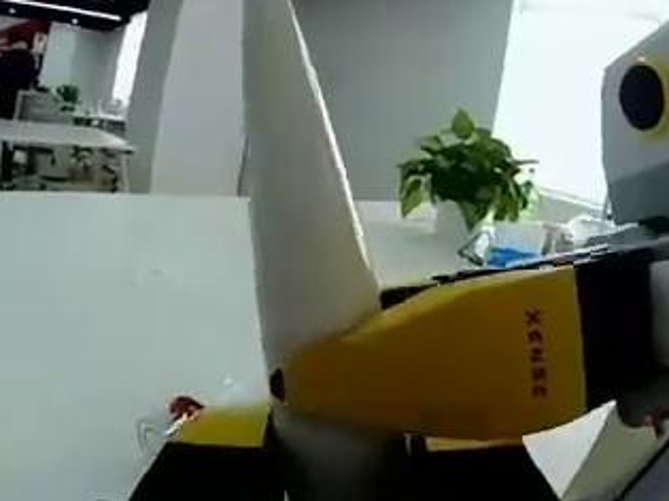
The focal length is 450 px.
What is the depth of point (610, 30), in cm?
218.3
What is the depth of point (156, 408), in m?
0.34
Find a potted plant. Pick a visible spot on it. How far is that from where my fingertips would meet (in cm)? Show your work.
Where the fingertips would meet: pixel (330, 366), depth ≈ 12.4 cm
Potted plant: pixel (461, 168), depth ≈ 116.2 cm
Ahead = object depth - fingertip depth = 116.2 - 12.4 = 103.8 cm
Right of the fingertips ≈ 32.9 cm
Down from the fingertips ≈ -11.8 cm
Straight-line distance = √(ahead² + right² + down²) = √(103.8² + 32.9² + (-11.8)²) = 109.5 cm
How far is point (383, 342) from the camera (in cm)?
6.8
